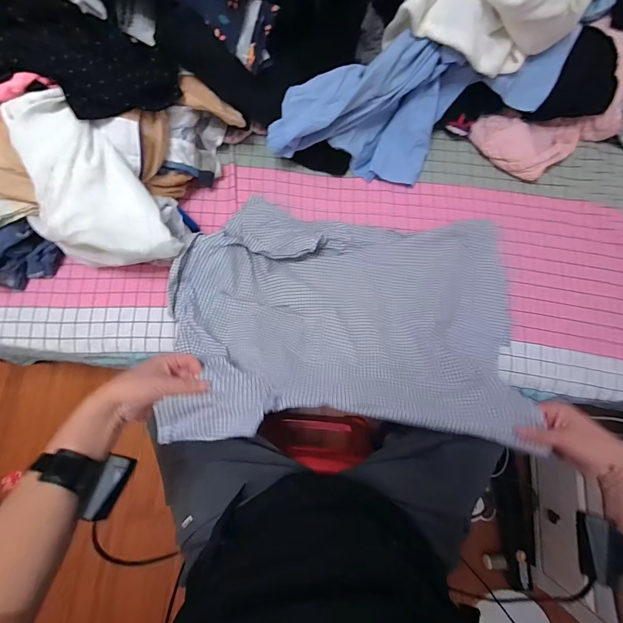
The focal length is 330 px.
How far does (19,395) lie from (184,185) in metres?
1.053

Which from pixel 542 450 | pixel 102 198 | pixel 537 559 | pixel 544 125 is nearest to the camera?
pixel 542 450

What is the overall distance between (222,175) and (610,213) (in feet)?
2.882

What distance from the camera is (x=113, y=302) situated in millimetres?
695

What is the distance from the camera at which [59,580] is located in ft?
3.364

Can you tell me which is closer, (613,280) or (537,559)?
(613,280)

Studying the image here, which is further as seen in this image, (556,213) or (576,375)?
(556,213)

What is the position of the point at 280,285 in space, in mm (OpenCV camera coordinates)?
(-66, -55, 687)

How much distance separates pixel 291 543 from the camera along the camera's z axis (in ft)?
1.388

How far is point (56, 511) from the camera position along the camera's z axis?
14.07 inches

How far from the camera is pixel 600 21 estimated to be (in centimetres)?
70.9

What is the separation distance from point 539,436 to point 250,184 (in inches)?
28.93

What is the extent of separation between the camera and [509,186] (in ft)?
2.533

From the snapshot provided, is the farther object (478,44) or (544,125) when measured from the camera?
(544,125)

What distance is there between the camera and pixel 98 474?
1.279 feet

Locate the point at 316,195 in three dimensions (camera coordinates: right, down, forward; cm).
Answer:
(1.1, -27.3, 77.0)

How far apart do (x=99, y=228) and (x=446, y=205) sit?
0.711m

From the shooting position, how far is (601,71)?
0.699 meters

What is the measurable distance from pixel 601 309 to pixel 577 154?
0.390 m

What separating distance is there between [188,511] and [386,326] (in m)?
0.473

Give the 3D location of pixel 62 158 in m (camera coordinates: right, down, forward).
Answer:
(-0.391, -0.240, 0.513)

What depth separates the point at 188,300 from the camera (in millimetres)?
642

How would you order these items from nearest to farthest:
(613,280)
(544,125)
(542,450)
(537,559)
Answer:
1. (542,450)
2. (613,280)
3. (544,125)
4. (537,559)
